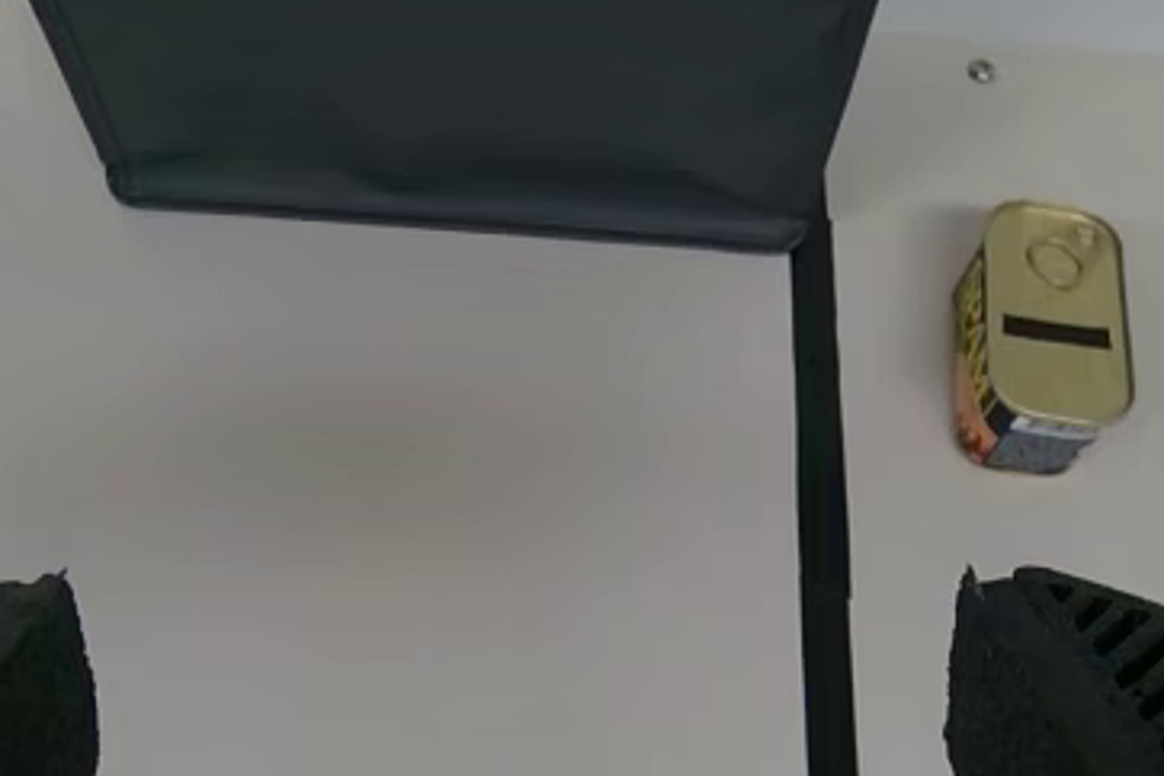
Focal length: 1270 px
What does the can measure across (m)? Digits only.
0.065

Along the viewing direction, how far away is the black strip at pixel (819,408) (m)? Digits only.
0.510

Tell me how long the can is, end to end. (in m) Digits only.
0.109

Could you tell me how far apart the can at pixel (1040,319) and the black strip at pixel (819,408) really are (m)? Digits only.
0.091

